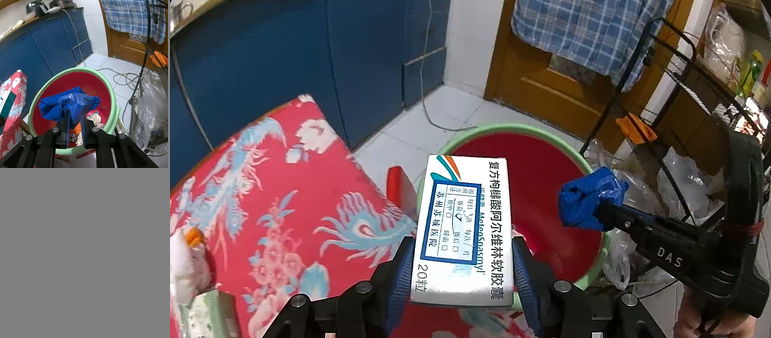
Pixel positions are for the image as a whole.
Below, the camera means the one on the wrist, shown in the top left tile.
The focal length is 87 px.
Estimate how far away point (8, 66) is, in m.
0.557
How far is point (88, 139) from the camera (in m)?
0.068
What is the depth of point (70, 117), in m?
0.110
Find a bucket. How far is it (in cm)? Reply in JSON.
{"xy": [112, 93], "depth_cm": 18.1}
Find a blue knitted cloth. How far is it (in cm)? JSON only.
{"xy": [58, 107], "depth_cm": 12.5}
